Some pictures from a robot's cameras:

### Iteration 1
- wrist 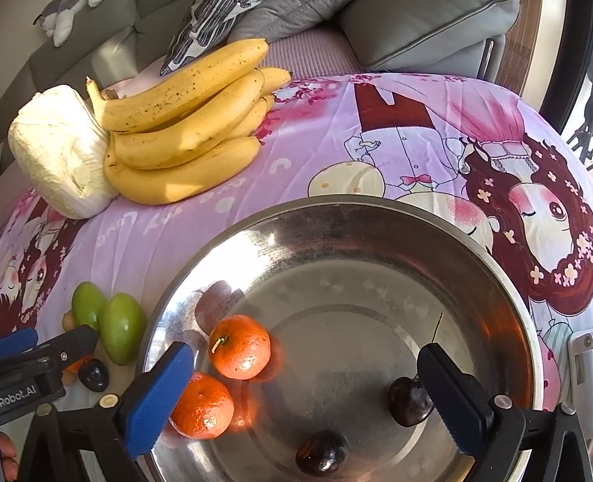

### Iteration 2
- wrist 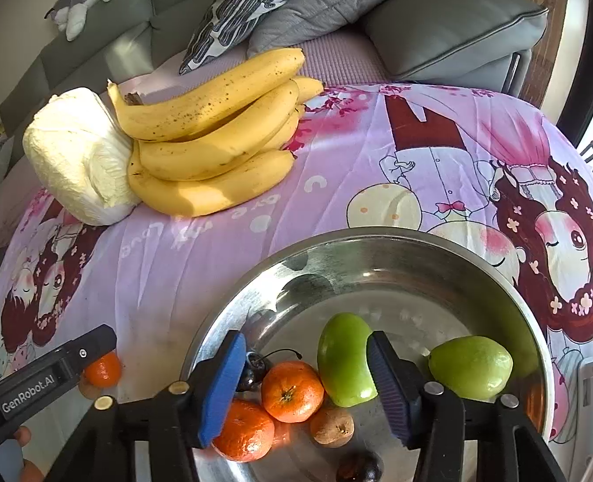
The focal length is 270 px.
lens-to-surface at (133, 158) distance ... 229 mm.
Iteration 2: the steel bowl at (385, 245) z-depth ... 163 mm.
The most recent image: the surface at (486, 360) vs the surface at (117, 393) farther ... The surface at (117, 393).
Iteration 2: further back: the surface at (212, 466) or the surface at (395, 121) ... The surface at (395, 121).
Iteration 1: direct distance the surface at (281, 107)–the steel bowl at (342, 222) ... 208 mm.
